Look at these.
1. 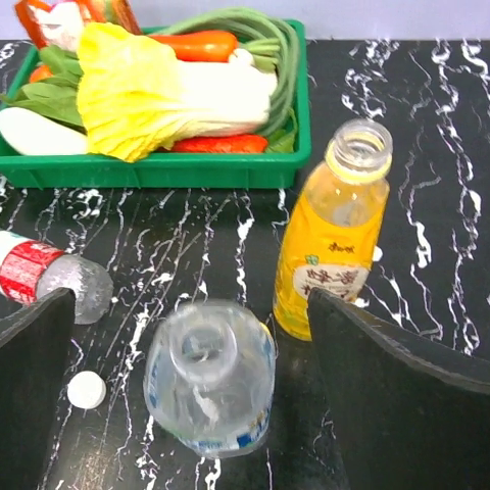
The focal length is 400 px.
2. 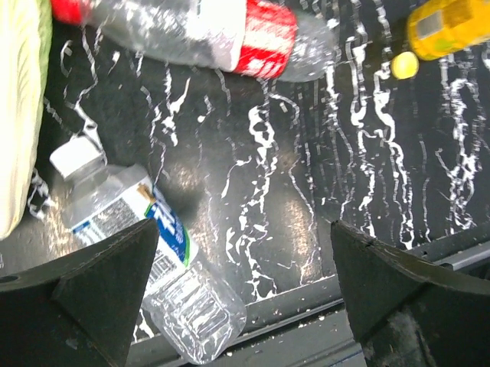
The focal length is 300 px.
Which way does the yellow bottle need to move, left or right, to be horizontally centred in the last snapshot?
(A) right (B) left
B
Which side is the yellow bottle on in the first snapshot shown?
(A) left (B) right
B
